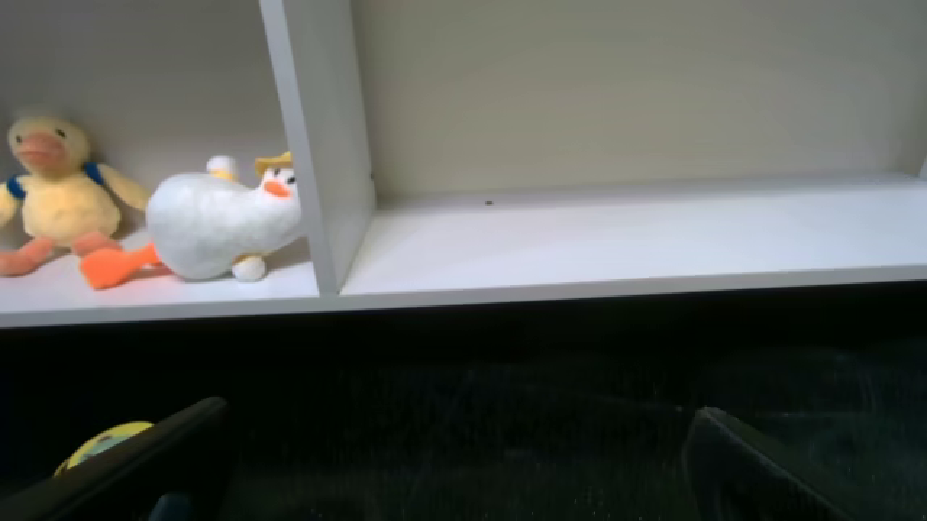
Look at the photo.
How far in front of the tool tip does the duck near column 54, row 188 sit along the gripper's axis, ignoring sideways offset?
Approximately 28.3 cm.
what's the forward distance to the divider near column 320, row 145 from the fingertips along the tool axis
Estimated 21.7 cm.
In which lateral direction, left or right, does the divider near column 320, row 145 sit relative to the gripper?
I'd say left.
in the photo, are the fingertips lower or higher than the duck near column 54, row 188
In the photo, the fingertips appear lower than the duck near column 54, row 188.
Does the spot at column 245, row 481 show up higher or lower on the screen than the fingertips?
In the 2D image, the spot at column 245, row 481 appears lower than the fingertips.
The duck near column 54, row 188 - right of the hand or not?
no
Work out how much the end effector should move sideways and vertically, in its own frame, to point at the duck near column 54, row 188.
Go 33.3 cm to the left and 5.2 cm down.
